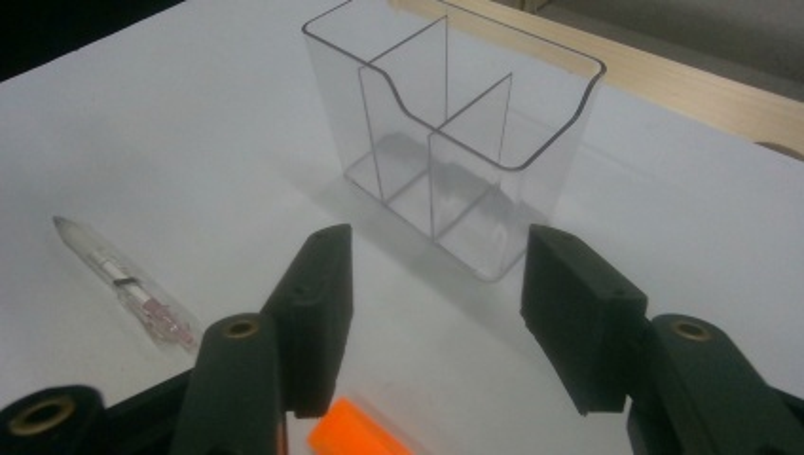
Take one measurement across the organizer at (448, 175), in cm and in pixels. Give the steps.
True size ~ 13.1 cm
Edges: (320, 85), (563, 177)
Apparent size = sqrt((563 - 320)**2 + (177 - 85)**2) = 260 px
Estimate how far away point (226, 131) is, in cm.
31.4
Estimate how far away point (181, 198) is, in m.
0.276
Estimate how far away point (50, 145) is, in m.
0.319
